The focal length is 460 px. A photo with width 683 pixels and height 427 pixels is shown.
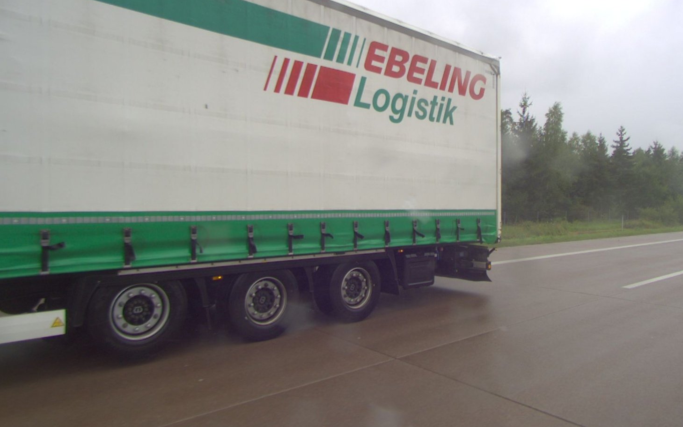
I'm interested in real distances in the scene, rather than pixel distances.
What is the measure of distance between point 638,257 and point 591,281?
18.6 feet

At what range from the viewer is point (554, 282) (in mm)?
8921

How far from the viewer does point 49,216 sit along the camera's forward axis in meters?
4.16

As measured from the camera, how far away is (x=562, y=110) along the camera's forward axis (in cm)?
4947

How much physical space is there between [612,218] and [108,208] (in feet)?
193

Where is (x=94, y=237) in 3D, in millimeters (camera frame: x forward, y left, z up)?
(4332, 2192, -200)

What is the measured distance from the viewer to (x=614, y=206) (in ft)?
185

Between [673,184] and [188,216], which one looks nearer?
[188,216]

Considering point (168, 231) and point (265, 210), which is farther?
point (265, 210)

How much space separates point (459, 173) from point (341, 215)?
2.46 metres

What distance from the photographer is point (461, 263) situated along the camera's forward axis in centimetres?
724

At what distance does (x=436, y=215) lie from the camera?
6.91 m

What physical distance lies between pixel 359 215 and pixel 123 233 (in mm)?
2705

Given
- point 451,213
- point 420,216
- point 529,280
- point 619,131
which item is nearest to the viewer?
point 420,216

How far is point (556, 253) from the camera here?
14.7 m

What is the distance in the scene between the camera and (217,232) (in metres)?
5.02

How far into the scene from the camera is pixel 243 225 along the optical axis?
5.16 m

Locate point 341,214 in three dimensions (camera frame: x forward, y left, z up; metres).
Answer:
(5.78, -0.02, -0.01)

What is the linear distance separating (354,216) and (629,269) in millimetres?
8642

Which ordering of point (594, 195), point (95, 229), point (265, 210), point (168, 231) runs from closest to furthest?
1. point (95, 229)
2. point (168, 231)
3. point (265, 210)
4. point (594, 195)

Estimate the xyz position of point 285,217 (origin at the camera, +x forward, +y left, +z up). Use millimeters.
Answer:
(5315, 623, -35)

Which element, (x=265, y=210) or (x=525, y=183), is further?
(x=525, y=183)

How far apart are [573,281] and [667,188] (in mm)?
63904
